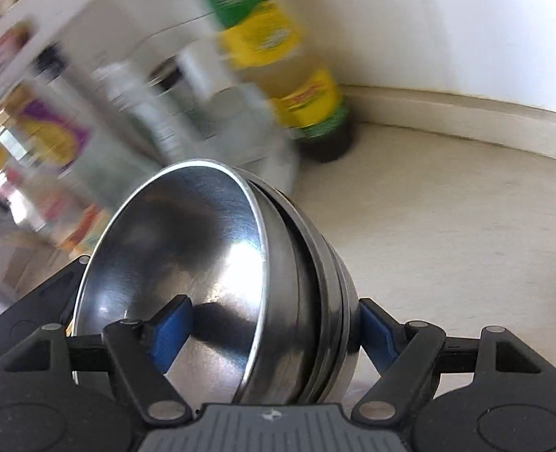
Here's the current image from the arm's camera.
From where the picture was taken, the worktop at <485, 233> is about 259 mm away.
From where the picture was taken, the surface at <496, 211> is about 262 mm away.
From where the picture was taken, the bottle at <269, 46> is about 271 mm away.
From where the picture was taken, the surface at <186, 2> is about 361 mm away.
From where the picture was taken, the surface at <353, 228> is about 326 mm away.
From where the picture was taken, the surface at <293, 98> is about 314 mm away.
